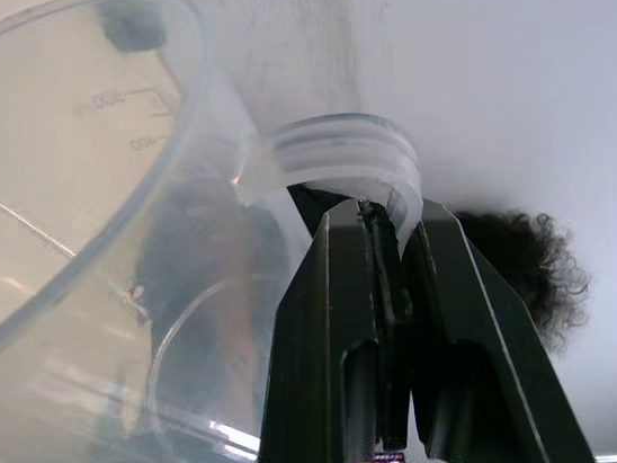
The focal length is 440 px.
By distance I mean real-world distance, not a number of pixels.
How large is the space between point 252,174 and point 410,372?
0.039m

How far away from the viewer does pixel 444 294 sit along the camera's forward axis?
60mm

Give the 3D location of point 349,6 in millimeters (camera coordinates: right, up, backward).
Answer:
(58, 317, -607)

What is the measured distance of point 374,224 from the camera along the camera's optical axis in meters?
0.076

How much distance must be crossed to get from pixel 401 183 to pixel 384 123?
10mm

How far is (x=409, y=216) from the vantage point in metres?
0.072

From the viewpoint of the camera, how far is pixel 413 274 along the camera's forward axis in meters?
0.067

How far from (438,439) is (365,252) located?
2.9 cm

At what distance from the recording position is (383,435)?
6.7 centimetres

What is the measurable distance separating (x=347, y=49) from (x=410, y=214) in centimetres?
65.2

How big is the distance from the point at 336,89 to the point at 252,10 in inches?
6.96

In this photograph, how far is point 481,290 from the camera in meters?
0.063

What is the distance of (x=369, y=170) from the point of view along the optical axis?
0.226 feet

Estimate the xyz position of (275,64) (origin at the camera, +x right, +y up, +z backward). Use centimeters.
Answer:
(-5.5, 27.7, -72.7)

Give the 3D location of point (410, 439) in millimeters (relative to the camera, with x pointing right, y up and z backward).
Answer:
(16, -33, -70)

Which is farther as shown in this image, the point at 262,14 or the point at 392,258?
the point at 262,14

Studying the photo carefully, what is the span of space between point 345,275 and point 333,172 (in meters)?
0.017

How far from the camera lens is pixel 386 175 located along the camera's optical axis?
0.068 metres

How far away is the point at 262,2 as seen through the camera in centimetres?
65.3

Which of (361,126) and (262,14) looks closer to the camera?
(361,126)
